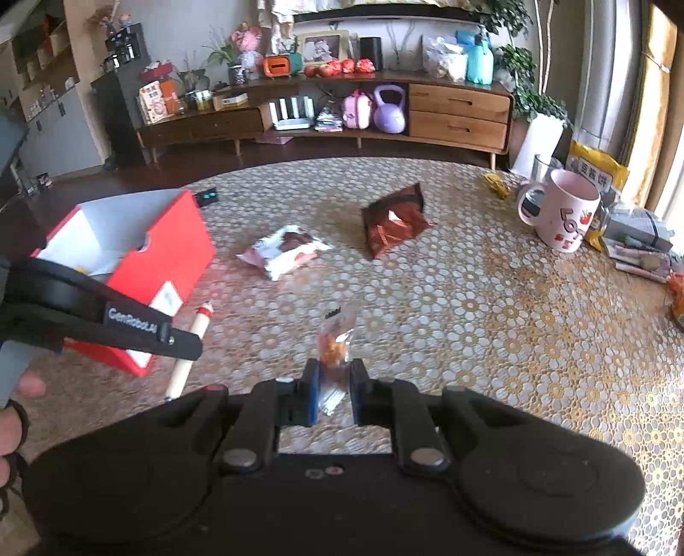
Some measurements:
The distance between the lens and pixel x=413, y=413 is 8 centimeters.
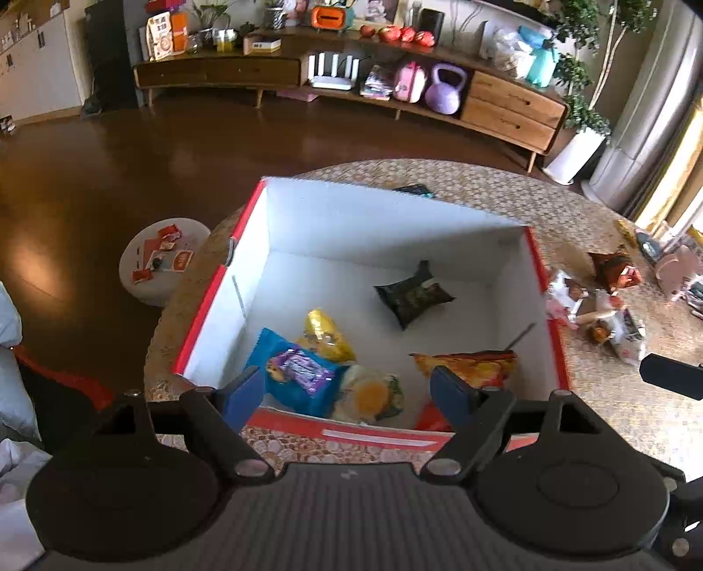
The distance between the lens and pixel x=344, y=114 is 164 centimeters.
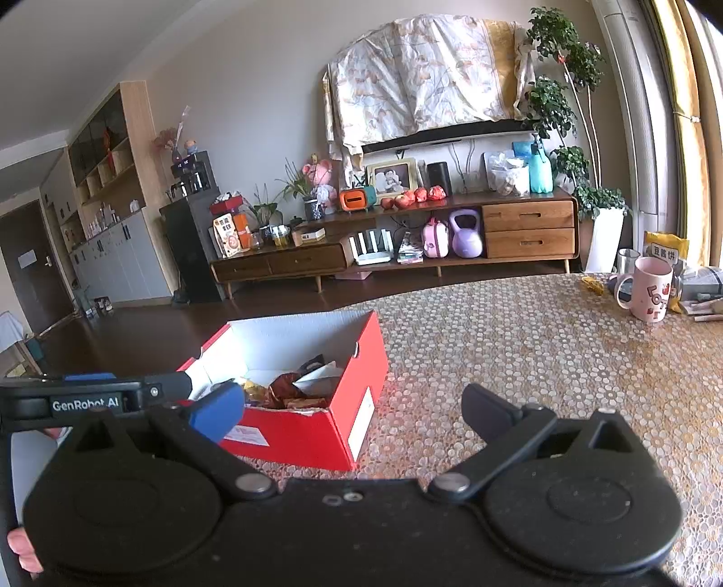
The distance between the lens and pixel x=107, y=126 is 237 centimeters.
